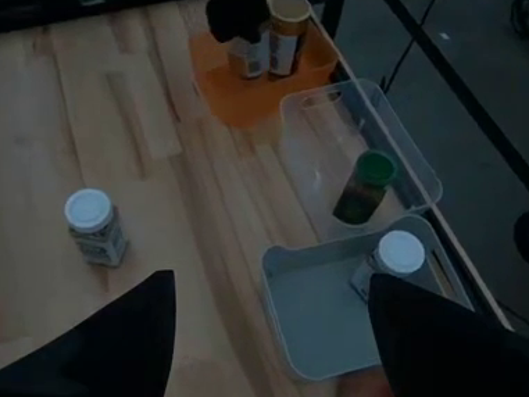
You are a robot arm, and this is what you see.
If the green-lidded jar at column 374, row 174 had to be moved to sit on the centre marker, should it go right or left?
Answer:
left
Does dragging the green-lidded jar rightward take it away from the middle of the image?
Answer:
yes
